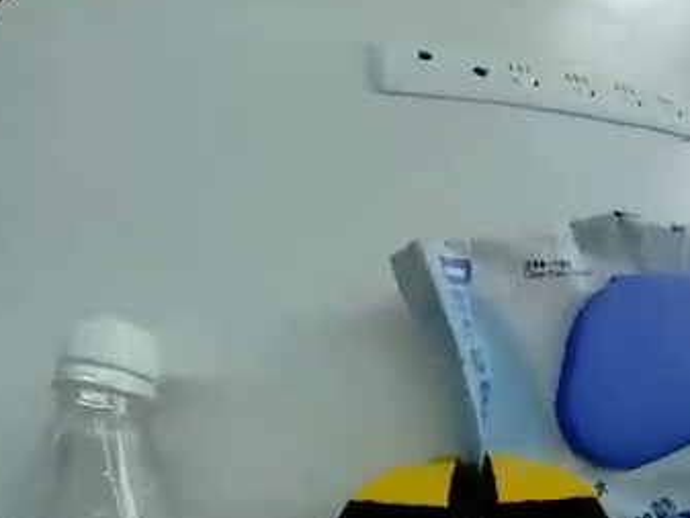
Input: Which would the camera see as farther away: pixel (332, 252) or pixel (428, 506)?
Output: pixel (332, 252)
Input: Of the two, pixel (306, 115) and pixel (152, 447), which one is farther back?
Output: pixel (306, 115)
Input: depth of pixel (162, 347)
Output: 140 millimetres
Input: Of pixel (451, 412) and pixel (385, 283), which is a longer way from the camera?
Output: pixel (385, 283)
